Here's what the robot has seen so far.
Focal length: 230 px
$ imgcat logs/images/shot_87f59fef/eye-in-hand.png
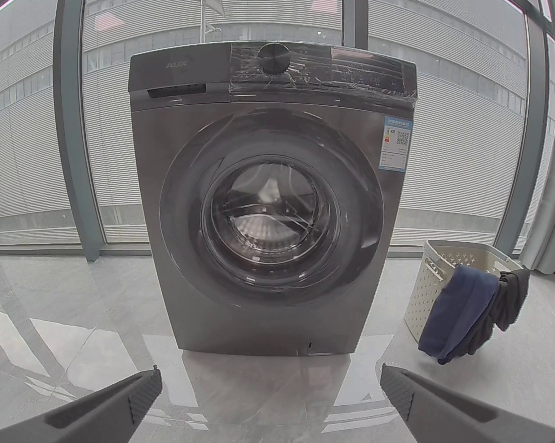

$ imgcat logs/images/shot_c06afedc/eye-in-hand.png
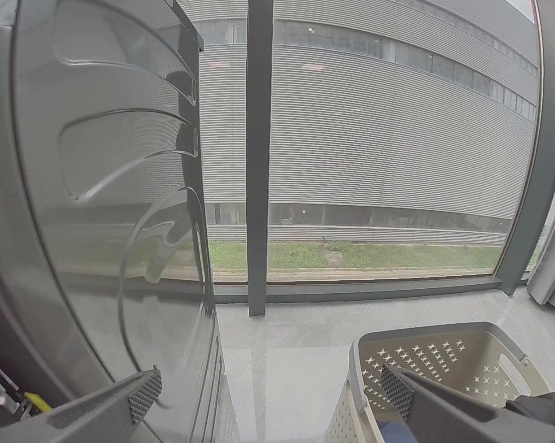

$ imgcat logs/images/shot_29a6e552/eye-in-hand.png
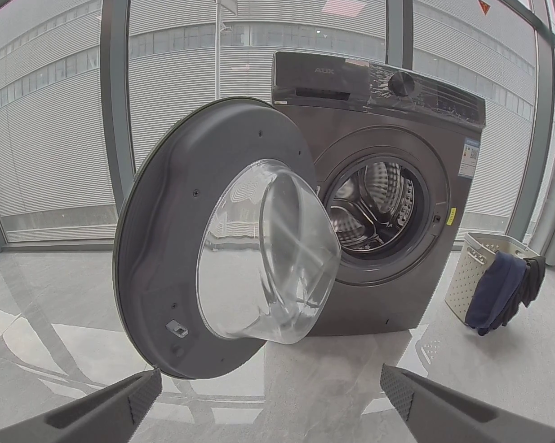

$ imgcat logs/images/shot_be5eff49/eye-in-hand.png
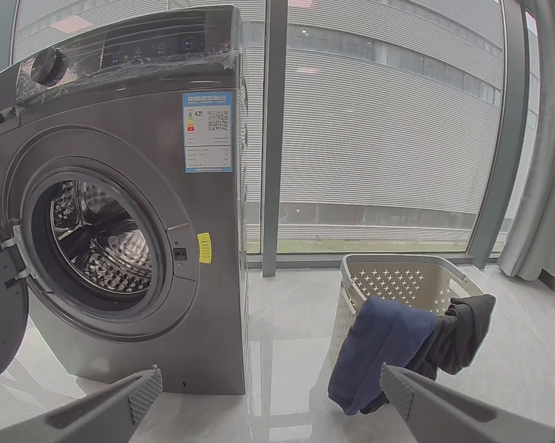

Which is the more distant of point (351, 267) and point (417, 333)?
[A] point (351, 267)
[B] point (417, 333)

[A] point (351, 267)

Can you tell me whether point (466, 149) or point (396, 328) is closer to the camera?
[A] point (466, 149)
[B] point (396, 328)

[B] point (396, 328)

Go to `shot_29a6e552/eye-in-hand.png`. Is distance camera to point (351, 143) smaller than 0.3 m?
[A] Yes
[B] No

[B] No

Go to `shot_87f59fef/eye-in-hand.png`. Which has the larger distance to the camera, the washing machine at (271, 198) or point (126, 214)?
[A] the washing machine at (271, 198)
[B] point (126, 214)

[B] point (126, 214)

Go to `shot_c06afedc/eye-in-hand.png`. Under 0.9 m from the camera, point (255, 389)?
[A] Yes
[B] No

[A] Yes

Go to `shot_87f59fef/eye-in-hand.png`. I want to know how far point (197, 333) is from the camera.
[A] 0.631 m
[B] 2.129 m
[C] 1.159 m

[A] 0.631 m

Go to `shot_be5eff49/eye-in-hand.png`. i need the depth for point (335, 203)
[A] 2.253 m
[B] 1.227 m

[B] 1.227 m

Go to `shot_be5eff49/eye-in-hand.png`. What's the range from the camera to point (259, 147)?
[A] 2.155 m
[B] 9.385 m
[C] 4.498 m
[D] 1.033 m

[D] 1.033 m

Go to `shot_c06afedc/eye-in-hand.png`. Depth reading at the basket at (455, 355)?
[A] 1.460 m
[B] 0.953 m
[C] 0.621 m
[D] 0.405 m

[D] 0.405 m

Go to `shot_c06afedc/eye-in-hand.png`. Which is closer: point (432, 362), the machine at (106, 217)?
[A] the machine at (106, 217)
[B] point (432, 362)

[A] the machine at (106, 217)

